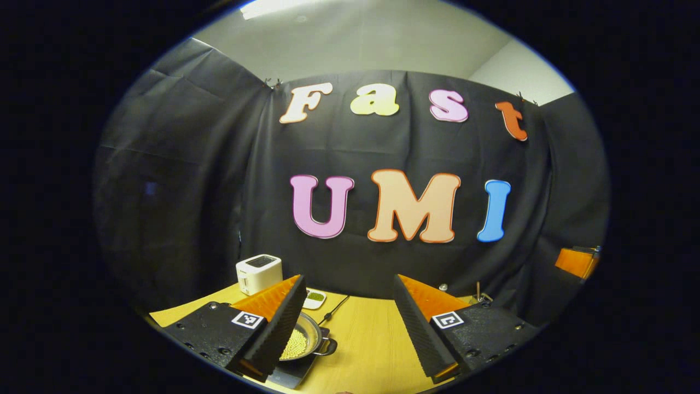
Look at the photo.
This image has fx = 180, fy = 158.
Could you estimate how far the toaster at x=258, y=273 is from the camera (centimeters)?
55 cm.

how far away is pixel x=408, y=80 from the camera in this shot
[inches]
25 in.

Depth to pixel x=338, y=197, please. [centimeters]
70 cm.

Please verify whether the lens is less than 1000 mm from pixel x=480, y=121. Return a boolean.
True

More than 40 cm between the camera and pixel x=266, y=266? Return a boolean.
True

